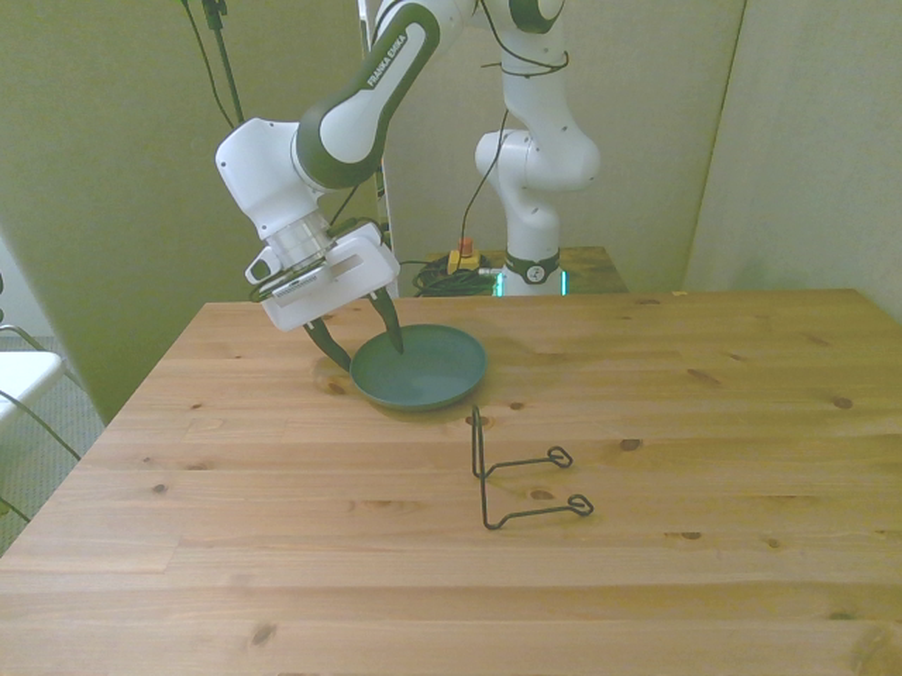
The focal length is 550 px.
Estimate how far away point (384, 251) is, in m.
0.725
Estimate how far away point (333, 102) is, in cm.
62.1
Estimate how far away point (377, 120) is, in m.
0.642
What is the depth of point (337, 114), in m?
0.618
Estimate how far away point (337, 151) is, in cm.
61.8
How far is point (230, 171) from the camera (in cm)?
66.8
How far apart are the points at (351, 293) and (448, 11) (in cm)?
38.8
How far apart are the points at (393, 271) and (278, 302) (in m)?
0.173
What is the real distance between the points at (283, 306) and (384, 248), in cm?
16.7
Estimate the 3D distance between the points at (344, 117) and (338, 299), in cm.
23.6
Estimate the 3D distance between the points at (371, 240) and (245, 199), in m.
0.159
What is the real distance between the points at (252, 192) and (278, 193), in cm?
3.0
